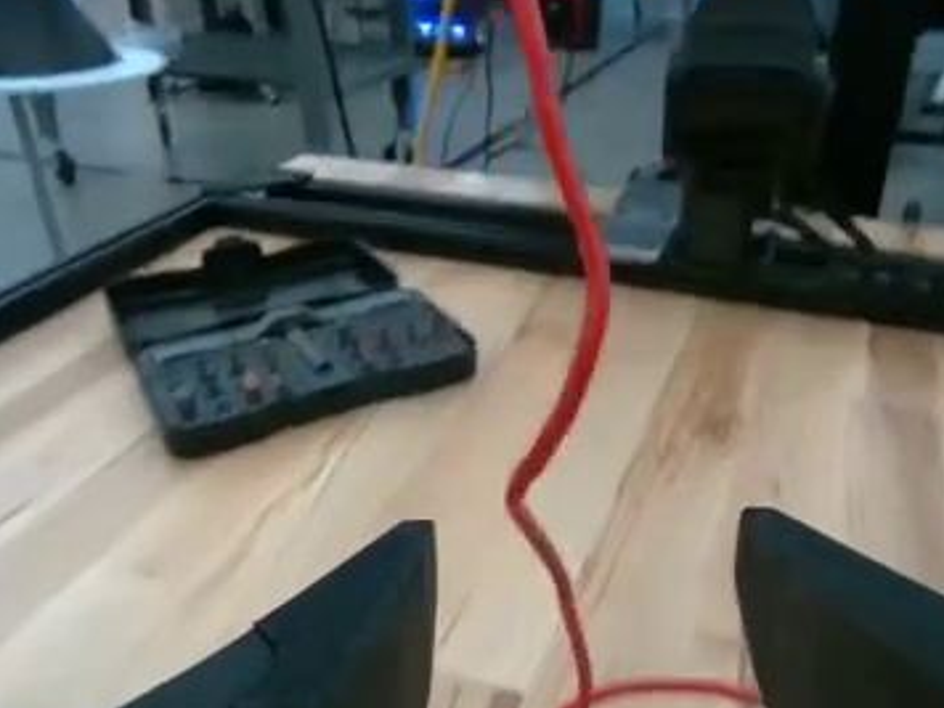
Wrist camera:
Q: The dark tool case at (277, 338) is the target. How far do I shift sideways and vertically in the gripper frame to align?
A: Left by 13.2 cm; down by 6.1 cm.
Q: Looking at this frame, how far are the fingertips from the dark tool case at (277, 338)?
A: About 36.4 cm.
